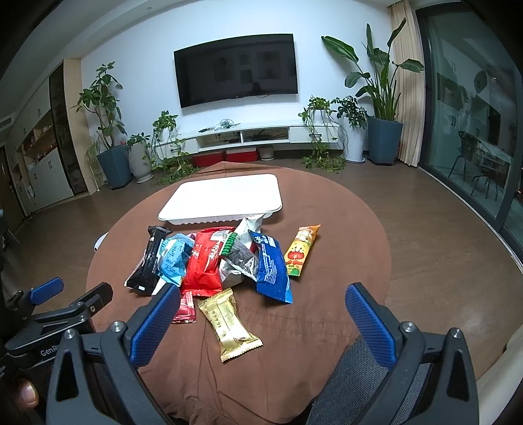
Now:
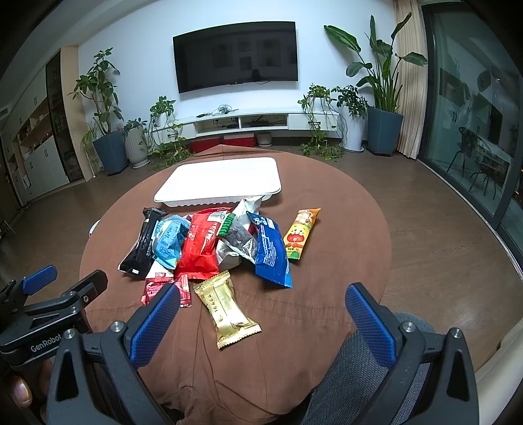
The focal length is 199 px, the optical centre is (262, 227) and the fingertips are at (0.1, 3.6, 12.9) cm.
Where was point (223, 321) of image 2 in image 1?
[226, 336]
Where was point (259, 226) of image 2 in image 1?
[260, 245]
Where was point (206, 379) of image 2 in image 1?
[210, 390]
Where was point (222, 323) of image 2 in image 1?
[226, 337]
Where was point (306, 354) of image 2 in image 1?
[306, 366]
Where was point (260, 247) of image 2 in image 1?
[261, 265]
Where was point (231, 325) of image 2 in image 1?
[234, 340]
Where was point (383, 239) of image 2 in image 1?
[383, 253]
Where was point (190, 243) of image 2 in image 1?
[194, 261]
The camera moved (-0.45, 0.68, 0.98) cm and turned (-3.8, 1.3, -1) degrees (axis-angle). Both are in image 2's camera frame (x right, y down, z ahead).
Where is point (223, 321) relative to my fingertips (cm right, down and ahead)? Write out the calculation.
Match in image 1: (226, 336)
Lens distortion: too large to triangulate
Estimated depth ≈ 17.8 cm
Right of the camera ≈ -3.8 cm
Down from the camera ≈ 9.3 cm
Offset = (right, down, depth) - fingertips = (-3.8, 9.3, 17.8) - (0.1, 3.6, 12.9) = (-3.9, 5.7, 4.9) cm
Between the fingers? no
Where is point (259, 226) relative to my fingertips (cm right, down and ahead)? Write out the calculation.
Match in image 1: (260, 245)
Lens distortion: small
With the camera's turn undone = (260, 245) rotated by (3.8, -1.3, 1) degrees = (255, 232)
Parallax in y = 232 - 226 = 6 px, too small to triangulate
Estimated depth ≈ 23.8 cm
Right of the camera = (x - centre x) · depth / focal length = (259 - 262) · 23.8 / 199 = -0.4 cm
Down from the camera = (y - centre y) · depth / focal length = (226 - 227) · 23.8 / 199 = -0.1 cm
Offset = (right, down, depth) - fingertips = (-0.4, -0.1, 23.8) - (0.1, 3.6, 12.9) = (-0.5, -3.7, 10.9) cm
Between the fingers? no
